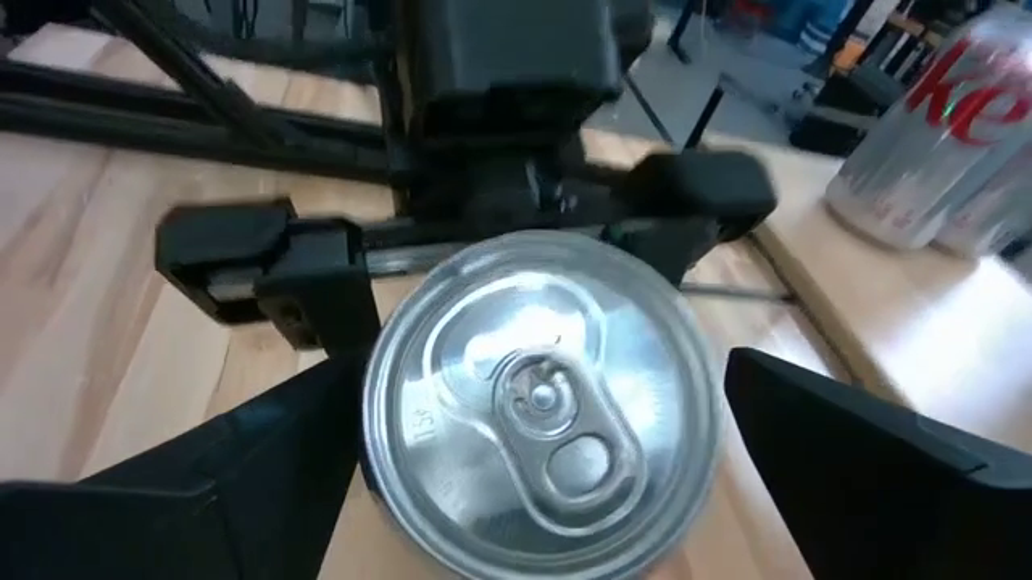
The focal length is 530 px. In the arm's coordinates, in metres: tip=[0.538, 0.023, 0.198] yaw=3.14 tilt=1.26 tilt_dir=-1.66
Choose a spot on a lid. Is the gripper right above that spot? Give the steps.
Lid: pixel (542, 397)
Going straight down, the gripper lands at: (563, 372)
Gap right in the image ≈ -0.010 m
Gap up in the image ≈ -0.022 m
Image right, in the arm's axes = (cos(yaw), sin(yaw)) = (cos(3.14), sin(3.14)) = (-1.000, 0.002)
Image up, in the arm's axes = (-sin(yaw), cos(yaw)) = (-0.002, -1.000)
Move = gap right × image right + gap up × image up = -0.010 × (-1.000, 0.002) + (-0.022) × (-0.002, -1.000) = (0.010, 0.022) m
Goal = tip + move = (0.538, 0.023) + (0.010, 0.022) = (0.548, 0.045) m
Distance to move = √(0.010² + 0.022²) = 0.024 m
Lined up (within 0.02 m)? 0.024 ≥ 0.02, so no
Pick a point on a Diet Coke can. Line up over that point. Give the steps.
Diet Coke can: pixel (947, 136)
Going straight down, the gripper lands at: (563, 372)
Gap right in the image ≈ 0.211 m
Gap up in the image ≈ 0.178 m
Image right, in the arm's axes = (cos(yaw), sin(yaw)) = (cos(3.14), sin(3.14)) = (-1.000, 0.002)
Image up, in the arm's axes = (-sin(yaw), cos(yaw)) = (-0.002, -1.000)
Move = gap right × image right + gap up × image up = 0.211 × (-1.000, 0.002) + 0.178 × (-0.002, -1.000) = (-0.211, -0.178) m
Goal = tip + move = (0.538, 0.023) + (-0.211, -0.178) = (0.327, -0.155) m
Distance to move = √((-0.211)² + (-0.178)²) = 0.276 m
Lined up already (within 0.02 m)? 0.276 ≥ 0.02, so no
